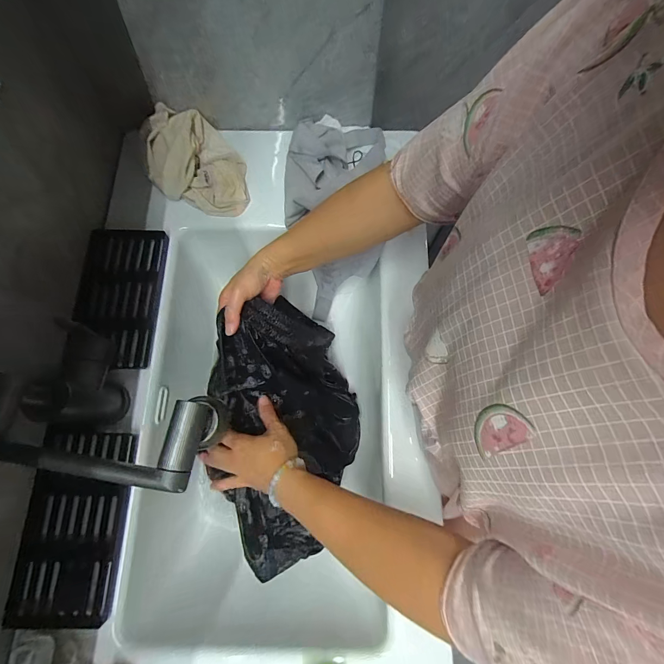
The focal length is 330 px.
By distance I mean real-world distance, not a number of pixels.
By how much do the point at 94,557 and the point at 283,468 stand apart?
0.844 ft

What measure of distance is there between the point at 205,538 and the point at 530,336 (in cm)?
53.2

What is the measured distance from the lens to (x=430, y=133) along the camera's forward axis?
0.321 meters

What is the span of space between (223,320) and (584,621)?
16.35 inches

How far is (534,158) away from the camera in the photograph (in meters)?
0.208

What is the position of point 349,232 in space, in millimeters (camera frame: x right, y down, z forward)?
(20, -119, 400)

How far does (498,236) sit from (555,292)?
5.2cm

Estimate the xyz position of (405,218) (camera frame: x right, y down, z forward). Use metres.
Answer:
(0.082, -0.127, 0.374)

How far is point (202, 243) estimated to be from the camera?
1.717 ft

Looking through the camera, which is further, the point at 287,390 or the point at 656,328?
the point at 287,390

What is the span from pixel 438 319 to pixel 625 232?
122 millimetres

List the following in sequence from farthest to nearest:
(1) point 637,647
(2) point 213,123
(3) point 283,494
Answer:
(2) point 213,123 → (3) point 283,494 → (1) point 637,647

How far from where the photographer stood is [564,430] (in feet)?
0.549

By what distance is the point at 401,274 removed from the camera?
510 mm

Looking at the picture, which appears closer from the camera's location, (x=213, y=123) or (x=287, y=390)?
(x=287, y=390)

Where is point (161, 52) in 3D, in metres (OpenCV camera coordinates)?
(-0.227, -0.370, 0.444)

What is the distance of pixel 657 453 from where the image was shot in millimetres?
137

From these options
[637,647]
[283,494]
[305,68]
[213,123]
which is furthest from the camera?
[213,123]

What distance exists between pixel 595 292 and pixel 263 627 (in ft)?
1.663

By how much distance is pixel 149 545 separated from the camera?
1.528 feet

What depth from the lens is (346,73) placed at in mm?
470

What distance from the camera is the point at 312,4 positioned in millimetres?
390
